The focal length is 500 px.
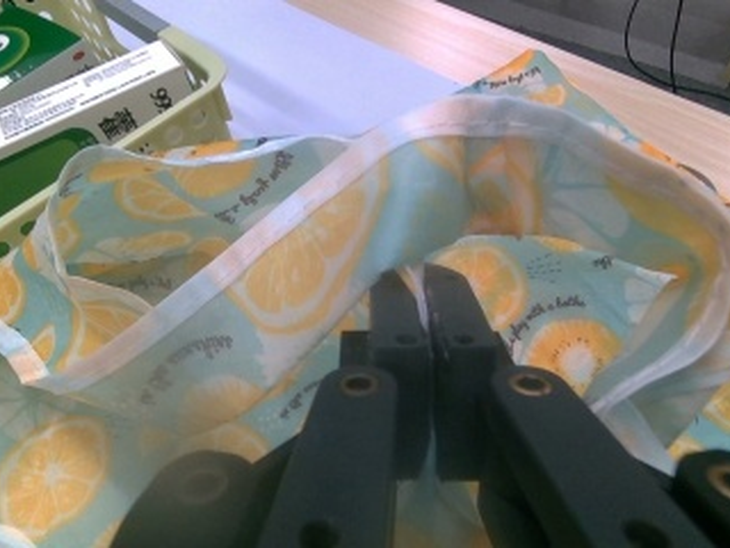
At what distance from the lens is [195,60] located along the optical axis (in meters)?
0.242

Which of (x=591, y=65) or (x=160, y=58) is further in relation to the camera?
(x=591, y=65)

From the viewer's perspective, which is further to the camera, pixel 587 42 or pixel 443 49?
pixel 587 42

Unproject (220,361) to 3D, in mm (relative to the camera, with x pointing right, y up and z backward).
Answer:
(-36, -22, -123)

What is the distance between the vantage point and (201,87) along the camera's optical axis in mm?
239

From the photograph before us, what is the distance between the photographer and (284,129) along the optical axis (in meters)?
0.338

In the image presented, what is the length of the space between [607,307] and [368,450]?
21.4cm

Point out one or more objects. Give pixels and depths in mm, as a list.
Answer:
- cloth [523,343]: 235 mm

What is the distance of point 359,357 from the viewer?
8.8 cm

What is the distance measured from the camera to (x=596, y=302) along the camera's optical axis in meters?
0.239

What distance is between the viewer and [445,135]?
106 millimetres

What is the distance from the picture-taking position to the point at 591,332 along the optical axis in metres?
0.233

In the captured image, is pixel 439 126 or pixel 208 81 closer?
pixel 439 126

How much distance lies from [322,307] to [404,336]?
0.127ft

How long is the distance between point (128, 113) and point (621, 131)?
0.912ft

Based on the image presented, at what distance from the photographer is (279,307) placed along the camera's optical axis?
116 millimetres

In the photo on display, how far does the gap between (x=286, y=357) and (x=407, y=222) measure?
0.144 feet

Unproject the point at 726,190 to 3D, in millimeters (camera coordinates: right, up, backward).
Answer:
(221, 51, -299)
